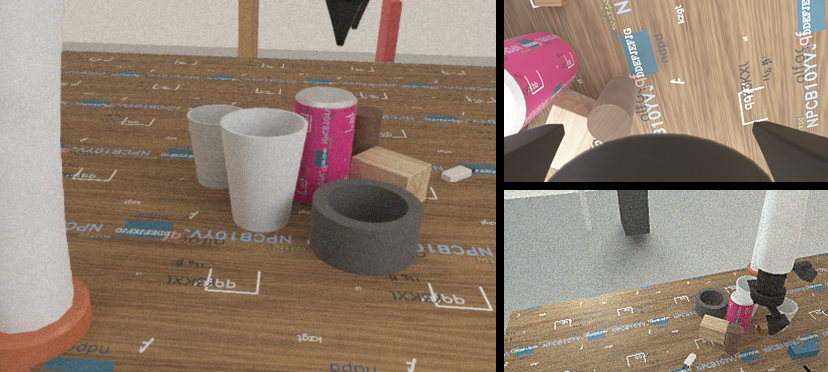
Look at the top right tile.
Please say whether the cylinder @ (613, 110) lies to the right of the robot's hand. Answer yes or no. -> No
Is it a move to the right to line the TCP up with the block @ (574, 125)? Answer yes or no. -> No
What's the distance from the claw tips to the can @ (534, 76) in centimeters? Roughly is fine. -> 11
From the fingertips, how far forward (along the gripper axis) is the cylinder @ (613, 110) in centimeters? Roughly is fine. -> 8
